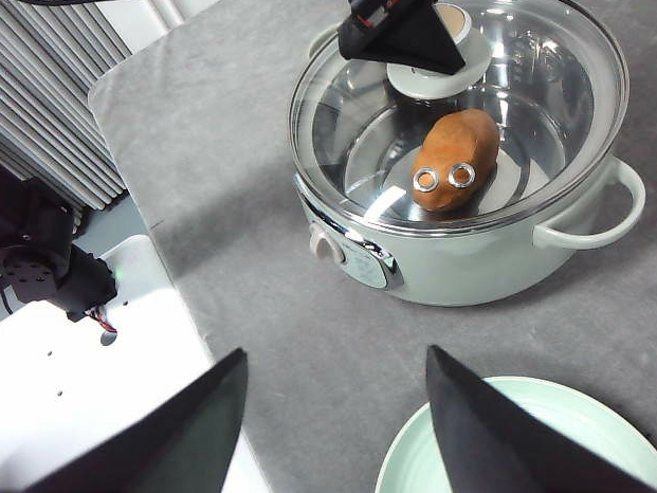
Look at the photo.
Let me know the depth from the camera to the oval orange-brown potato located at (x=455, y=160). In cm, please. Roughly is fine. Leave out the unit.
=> 37
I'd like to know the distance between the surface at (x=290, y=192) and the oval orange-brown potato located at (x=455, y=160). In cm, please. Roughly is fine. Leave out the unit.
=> 21
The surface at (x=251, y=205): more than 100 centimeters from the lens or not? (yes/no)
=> no
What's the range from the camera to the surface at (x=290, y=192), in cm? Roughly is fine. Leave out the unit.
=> 52
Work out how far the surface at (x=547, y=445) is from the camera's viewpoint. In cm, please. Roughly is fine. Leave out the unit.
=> 8
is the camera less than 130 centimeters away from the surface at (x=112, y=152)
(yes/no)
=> yes
